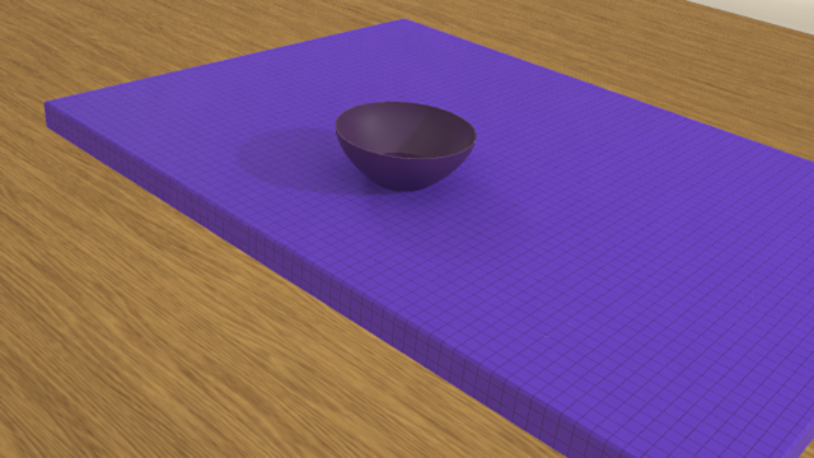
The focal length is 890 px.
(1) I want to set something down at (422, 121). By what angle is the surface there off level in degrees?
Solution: 63°
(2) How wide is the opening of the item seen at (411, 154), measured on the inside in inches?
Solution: 4.8in
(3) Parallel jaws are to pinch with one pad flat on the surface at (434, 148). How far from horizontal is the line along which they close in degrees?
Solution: 42°
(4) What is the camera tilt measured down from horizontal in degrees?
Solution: 29°
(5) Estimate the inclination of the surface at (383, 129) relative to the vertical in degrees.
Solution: 36°
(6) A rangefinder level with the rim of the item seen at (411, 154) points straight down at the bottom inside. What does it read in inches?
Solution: 1.6in
